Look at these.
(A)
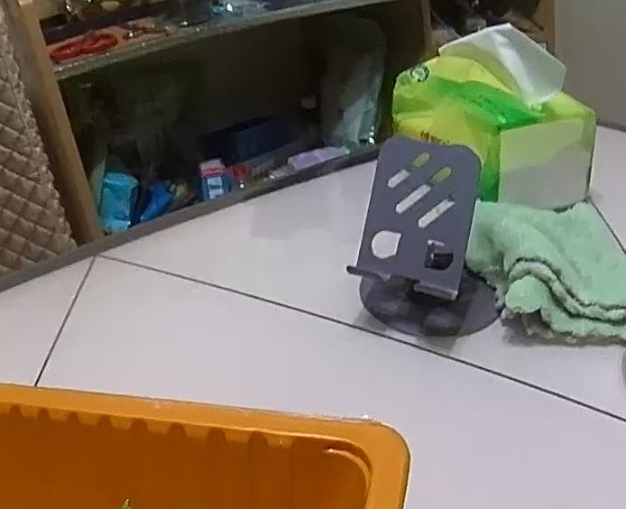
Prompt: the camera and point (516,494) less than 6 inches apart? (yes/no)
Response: No

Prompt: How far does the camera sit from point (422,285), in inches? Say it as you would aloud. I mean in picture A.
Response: Fourteen inches

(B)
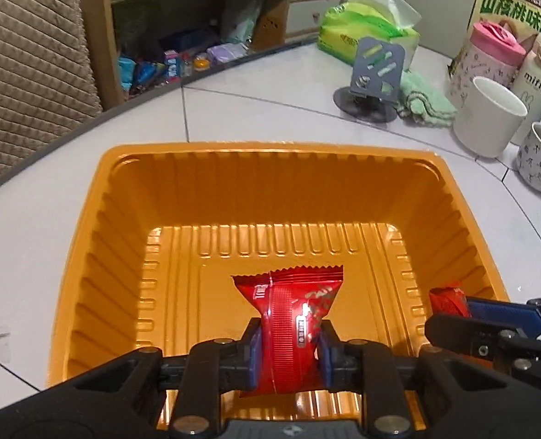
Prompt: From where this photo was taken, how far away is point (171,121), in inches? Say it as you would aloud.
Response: Fifteen inches

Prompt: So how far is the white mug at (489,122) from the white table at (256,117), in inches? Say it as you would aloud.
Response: Eleven inches

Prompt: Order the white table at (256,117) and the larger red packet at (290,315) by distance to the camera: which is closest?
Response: The larger red packet

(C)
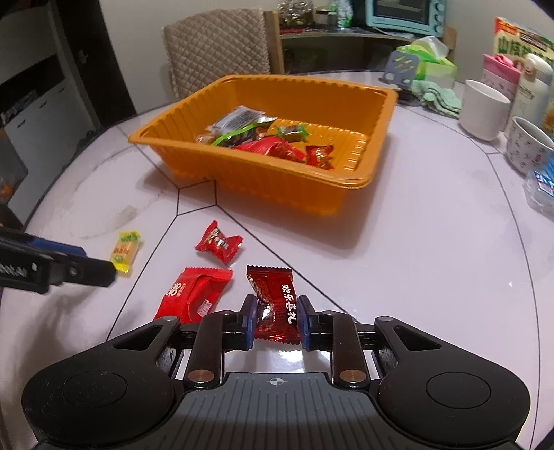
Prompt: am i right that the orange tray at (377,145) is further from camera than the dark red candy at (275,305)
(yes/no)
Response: Yes

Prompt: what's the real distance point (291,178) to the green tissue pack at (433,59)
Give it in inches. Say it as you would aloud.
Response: Nineteen inches

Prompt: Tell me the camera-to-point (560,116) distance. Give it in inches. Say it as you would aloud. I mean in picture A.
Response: Eighteen inches

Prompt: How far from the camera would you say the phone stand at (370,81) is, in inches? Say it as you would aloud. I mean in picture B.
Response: Fifteen inches

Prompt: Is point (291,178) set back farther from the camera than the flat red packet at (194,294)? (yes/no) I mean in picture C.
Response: Yes

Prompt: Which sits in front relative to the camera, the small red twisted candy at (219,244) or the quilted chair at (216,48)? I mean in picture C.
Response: The small red twisted candy

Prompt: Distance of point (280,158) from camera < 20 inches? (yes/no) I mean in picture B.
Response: Yes

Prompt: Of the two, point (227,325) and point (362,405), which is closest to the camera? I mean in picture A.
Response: Point (362,405)

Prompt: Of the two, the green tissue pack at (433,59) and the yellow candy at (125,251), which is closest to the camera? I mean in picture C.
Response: The yellow candy

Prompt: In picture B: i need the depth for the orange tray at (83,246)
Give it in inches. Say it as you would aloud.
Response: Seven inches

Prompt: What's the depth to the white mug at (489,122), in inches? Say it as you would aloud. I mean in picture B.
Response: Fourteen inches

